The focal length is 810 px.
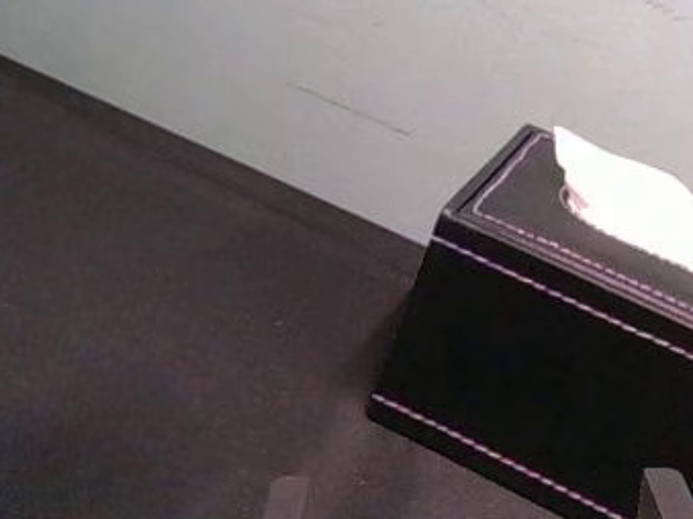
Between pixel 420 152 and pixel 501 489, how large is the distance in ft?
1.44

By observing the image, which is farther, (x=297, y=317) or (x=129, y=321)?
(x=297, y=317)

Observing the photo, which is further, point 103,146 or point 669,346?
point 103,146

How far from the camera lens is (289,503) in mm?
168

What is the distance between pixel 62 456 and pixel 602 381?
178 mm

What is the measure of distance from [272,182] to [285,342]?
14.0 centimetres

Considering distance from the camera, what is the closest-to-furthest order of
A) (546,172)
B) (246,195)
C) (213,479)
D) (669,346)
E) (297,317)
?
(669,346)
(213,479)
(546,172)
(297,317)
(246,195)

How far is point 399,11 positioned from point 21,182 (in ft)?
1.22

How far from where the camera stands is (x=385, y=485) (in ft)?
0.95

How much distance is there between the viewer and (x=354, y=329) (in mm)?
365

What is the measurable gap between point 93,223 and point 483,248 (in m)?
0.20

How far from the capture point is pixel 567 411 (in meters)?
0.28

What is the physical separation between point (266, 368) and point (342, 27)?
1.432 feet

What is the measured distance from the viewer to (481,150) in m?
0.68

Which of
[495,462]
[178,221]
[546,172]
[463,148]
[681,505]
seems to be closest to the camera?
[681,505]

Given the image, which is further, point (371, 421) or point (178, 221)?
point (178, 221)

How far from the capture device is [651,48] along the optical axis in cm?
58.7

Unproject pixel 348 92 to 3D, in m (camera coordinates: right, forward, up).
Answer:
(0.003, 0.711, 0.146)

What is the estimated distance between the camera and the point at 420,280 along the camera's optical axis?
283 mm

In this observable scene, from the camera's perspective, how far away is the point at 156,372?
311mm

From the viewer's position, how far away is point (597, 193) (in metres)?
0.29

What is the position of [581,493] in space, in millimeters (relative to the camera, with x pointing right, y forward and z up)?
(86, 288, -86)

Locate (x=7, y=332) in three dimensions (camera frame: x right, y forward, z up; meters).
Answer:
(-0.124, 0.310, -0.027)
